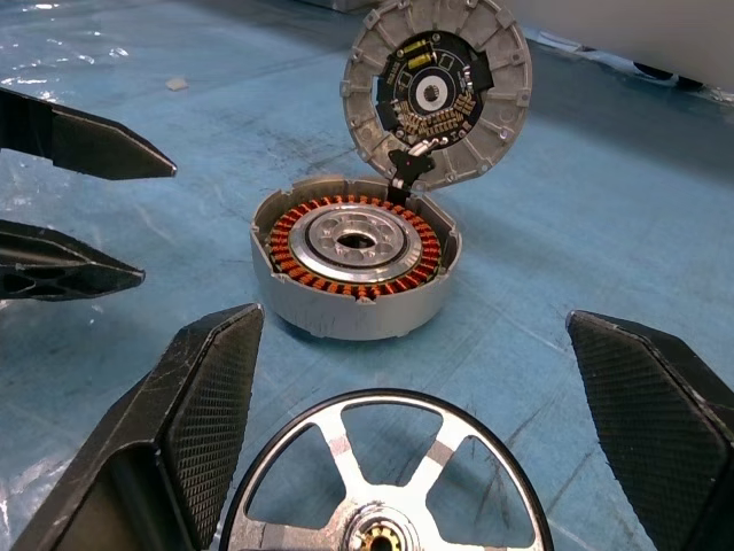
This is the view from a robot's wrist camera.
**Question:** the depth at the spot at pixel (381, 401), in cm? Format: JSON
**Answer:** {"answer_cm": 13.6}

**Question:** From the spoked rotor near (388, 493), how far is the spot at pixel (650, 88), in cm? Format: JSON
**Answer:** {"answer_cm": 59.3}

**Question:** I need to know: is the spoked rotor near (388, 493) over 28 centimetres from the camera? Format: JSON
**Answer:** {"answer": false}

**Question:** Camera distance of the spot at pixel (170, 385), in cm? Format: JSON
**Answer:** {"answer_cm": 6.7}

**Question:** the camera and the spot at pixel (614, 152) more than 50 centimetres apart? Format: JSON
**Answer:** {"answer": false}

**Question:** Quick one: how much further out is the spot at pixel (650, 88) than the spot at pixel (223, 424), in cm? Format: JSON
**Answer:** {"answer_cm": 44.4}

